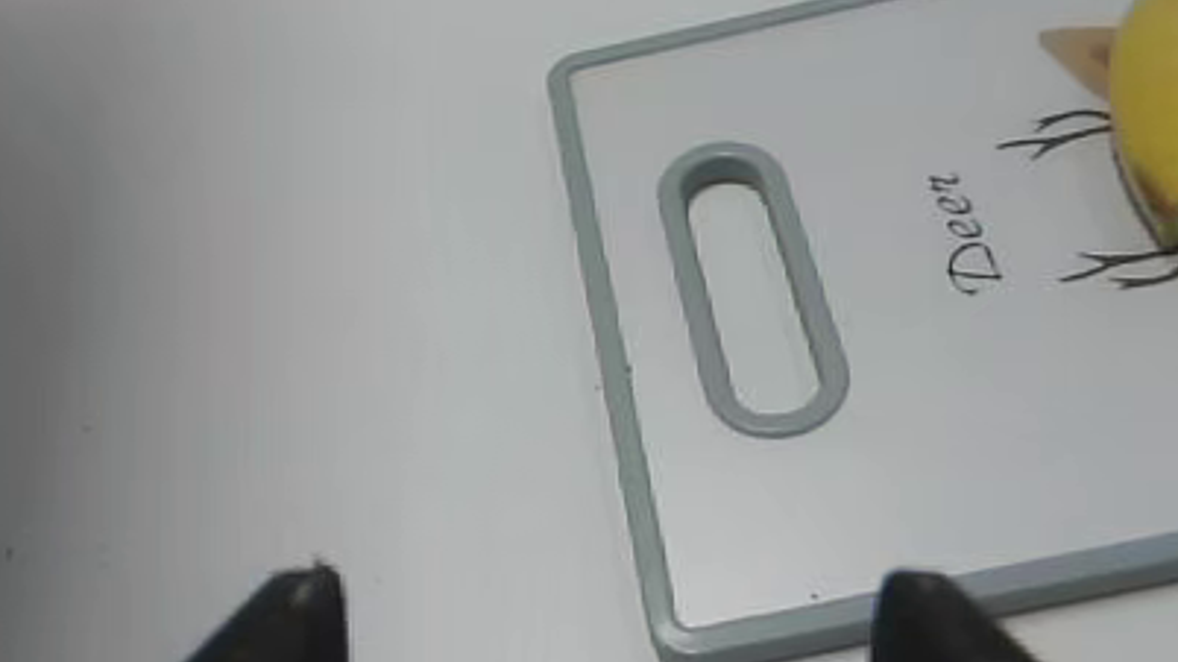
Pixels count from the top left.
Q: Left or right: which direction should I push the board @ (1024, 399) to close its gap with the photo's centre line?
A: Left.
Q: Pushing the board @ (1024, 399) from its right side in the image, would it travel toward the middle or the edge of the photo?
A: The middle.
